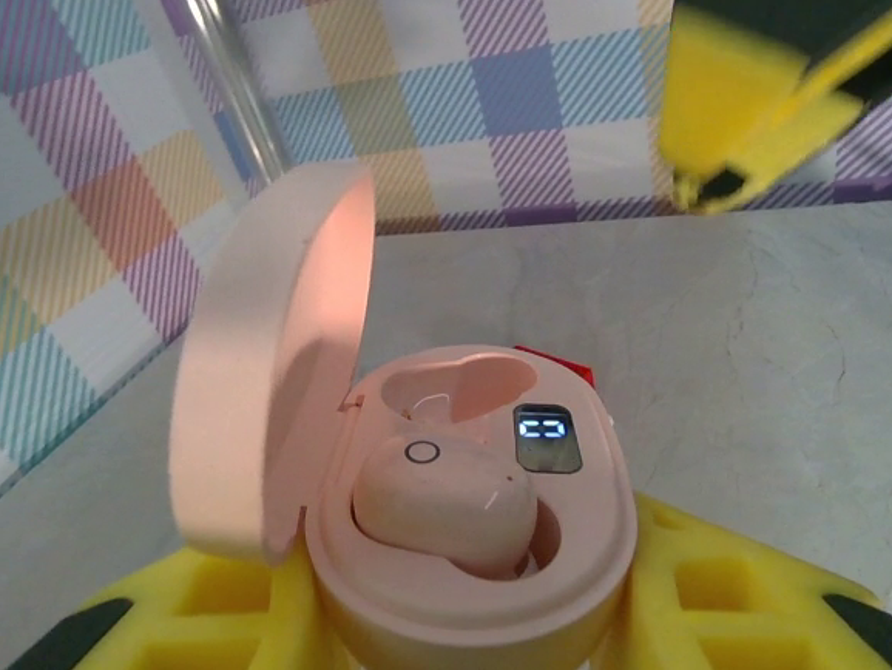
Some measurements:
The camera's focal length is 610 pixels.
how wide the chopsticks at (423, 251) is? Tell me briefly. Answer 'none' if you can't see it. none
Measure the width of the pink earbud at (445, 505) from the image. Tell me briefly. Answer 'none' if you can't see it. The estimated width of the pink earbud at (445, 505) is 1.4 cm.
